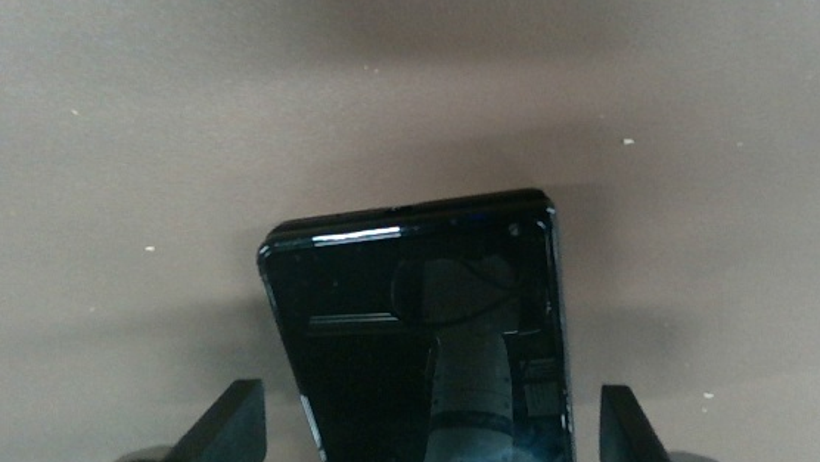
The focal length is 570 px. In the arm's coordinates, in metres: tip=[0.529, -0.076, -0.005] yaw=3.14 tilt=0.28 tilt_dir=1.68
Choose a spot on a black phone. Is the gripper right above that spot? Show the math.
Black phone: pixel (428, 352)
Going straight down, the gripper lands at: (438, 397)
Error right in the image ≈ -0.001 m
Error up in the image ≈ 0.025 m
Image right, in the arm's axes = (cos(yaw), sin(yaw)) = (cos(3.14), sin(3.14)) = (-1.000, 0.002)
Image up, in the arm's axes = (-sin(yaw), cos(yaw)) = (-0.002, -1.000)
Move = error right * image right + error up * image up = -0.001 * (-1.000, 0.002) + 0.025 * (-0.002, -1.000) = (0.001, -0.025) m
New position = tip + move = (0.529, -0.076) + (0.001, -0.025) = (0.530, -0.101) m
Length of the move = sqrt(0.001^2 + (-0.025)^2) = 0.025 m
Lined up (within 0.02 m)? 0.025 >= 0.02, so no
